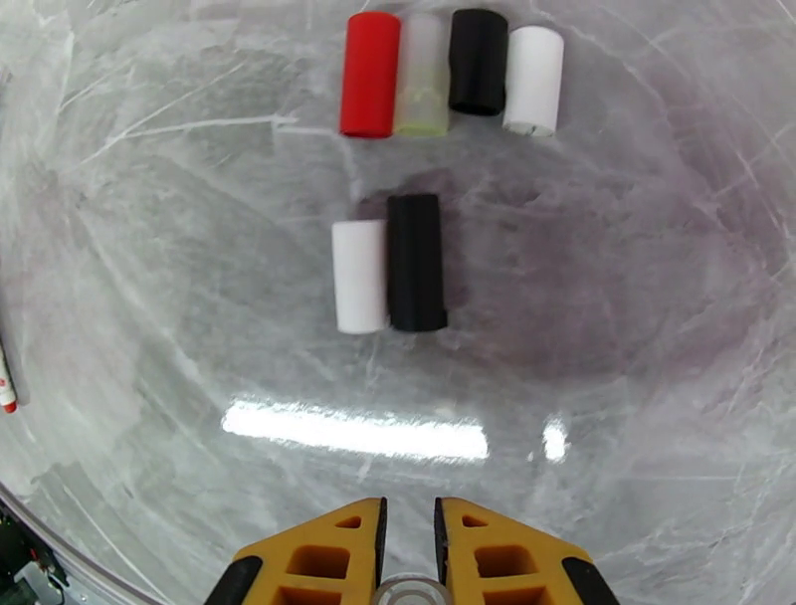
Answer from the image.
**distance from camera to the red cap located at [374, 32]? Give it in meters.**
0.100 meters.

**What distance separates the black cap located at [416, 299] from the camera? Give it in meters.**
0.116 meters.

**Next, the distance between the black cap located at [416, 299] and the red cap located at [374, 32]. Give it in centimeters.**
7.8 centimeters.

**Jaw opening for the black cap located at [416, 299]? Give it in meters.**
0.014 meters.

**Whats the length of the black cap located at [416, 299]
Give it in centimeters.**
3.7 centimeters.

